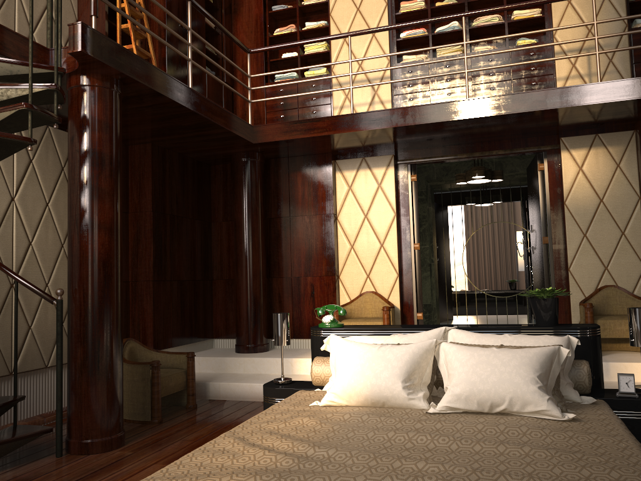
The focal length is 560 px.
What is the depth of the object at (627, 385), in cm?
252.7
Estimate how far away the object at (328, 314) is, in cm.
332.6
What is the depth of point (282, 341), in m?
3.092
